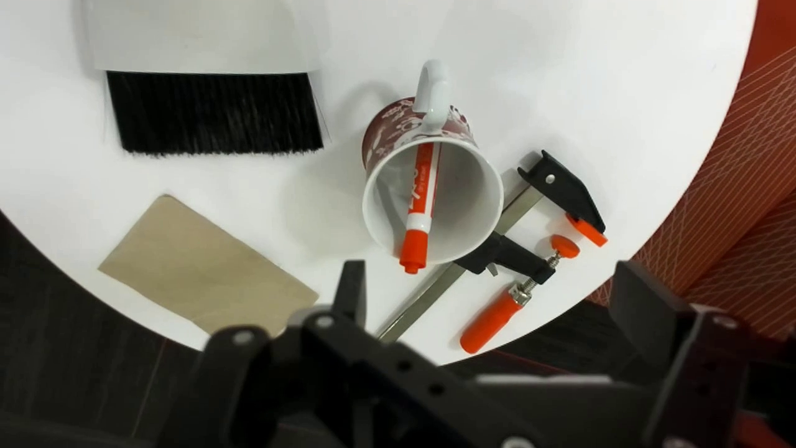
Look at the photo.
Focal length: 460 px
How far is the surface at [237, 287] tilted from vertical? 89°.
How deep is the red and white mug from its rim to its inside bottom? 9.1cm.
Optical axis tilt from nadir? 33°.
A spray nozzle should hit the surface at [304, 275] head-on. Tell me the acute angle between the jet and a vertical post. 0°.
